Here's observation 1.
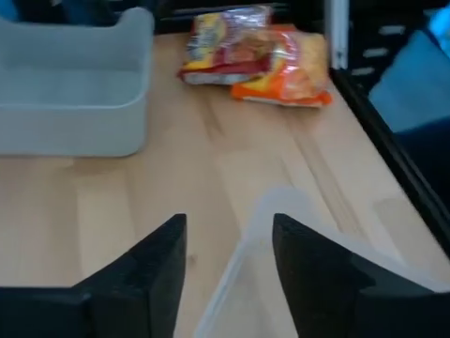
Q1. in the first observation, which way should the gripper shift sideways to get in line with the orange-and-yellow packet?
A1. right

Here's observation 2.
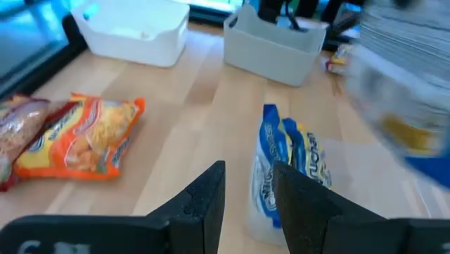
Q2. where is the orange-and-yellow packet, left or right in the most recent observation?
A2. left

